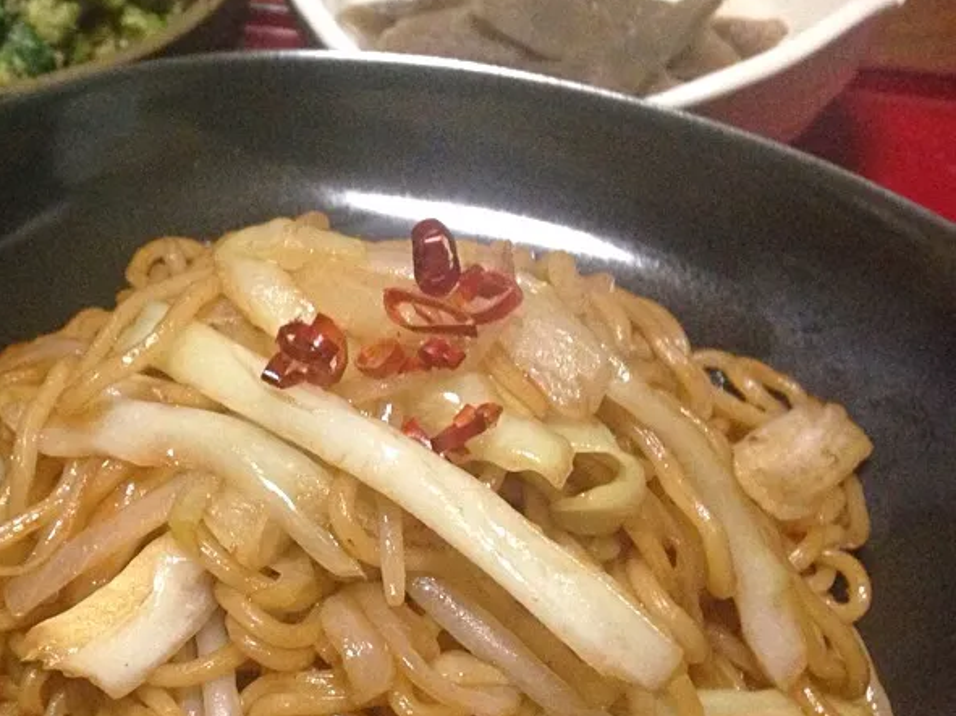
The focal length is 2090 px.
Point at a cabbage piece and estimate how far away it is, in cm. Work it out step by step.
Pixel: (435, 503)
Opposite edges: (149, 309), (678, 663)
Apparent size = √((678 - 149)² + (663 - 309)²) = 637 px
True size ≈ 9.0 cm
Distance = focal length · true size / apparent size = 2090 · 9.0 / 637 = 29.5 cm
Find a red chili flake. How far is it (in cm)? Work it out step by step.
Pixel: (308, 354)
Opposite edges: (261, 377), (345, 335)
Apparent size = √((345 - 261)² + (377 - 335)²) = 94 px
True size ≈ 1.4 cm
Distance = focal length · true size / apparent size = 2090 · 1.4 / 94 = 31.1 cm
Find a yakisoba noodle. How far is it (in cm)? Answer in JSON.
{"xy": [363, 678], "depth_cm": 30.0}
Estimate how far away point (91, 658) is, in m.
0.30
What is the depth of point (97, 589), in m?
0.32
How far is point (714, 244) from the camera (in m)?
0.38
